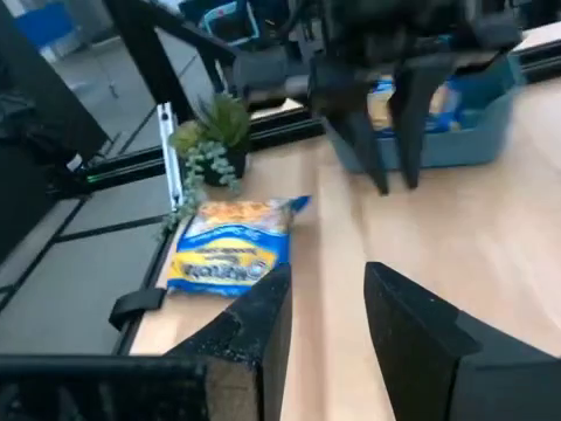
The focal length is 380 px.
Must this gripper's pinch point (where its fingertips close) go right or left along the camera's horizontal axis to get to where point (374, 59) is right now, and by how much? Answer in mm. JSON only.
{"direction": "right", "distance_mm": 43}

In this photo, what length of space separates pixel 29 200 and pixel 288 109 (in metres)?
2.467

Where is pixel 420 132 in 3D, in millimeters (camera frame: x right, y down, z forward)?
(89, -50, 239)

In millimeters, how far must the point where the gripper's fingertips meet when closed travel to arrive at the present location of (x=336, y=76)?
153

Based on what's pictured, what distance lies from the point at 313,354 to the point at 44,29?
4.213 meters

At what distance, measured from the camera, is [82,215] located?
7.834 ft

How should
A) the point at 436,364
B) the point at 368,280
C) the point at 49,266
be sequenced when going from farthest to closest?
1. the point at 49,266
2. the point at 368,280
3. the point at 436,364

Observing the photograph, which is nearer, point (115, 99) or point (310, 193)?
point (310, 193)

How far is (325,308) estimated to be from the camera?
313 mm

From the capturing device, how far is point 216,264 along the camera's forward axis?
1.185ft

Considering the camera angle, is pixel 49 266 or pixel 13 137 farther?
pixel 49 266

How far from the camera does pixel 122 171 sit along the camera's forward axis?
619mm

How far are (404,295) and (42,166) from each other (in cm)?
66.6

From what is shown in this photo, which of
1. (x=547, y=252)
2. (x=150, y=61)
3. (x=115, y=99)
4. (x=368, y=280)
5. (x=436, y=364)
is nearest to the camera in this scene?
(x=436, y=364)

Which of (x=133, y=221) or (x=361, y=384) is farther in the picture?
(x=133, y=221)

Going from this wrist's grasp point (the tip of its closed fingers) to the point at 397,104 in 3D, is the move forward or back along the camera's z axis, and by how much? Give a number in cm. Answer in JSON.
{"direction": "forward", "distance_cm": 13.8}

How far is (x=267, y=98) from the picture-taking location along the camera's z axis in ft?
0.780

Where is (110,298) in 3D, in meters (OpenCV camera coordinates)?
(-0.746, 0.388, 1.675)

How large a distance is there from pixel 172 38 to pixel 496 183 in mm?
409

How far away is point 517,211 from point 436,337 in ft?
1.057

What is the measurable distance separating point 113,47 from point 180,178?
206.85 inches

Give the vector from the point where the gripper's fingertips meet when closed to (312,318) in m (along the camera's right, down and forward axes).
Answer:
(0.013, 0.069, 0.200)

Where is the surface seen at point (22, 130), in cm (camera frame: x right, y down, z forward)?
(-37.7, -11.7, 56.1)

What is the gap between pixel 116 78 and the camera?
448.3cm

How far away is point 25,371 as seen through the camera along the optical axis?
0.117 ft

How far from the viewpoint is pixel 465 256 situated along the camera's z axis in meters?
0.308

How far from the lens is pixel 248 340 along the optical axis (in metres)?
0.063
